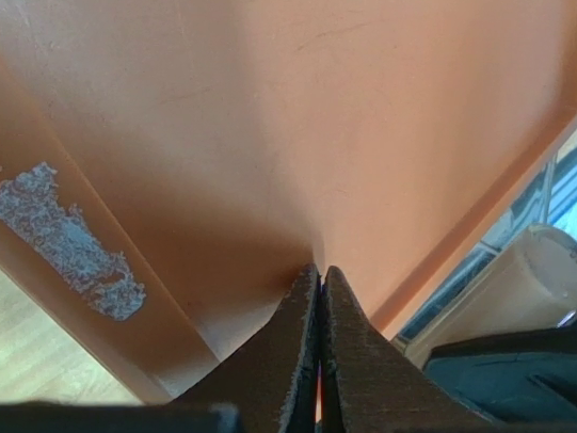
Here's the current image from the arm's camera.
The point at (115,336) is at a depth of 0.108 meters.
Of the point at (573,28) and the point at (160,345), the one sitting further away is the point at (573,28).
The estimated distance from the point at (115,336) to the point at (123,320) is 0.003 meters.
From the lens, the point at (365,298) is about 0.175 meters away.
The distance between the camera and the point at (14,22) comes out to 0.075 meters.
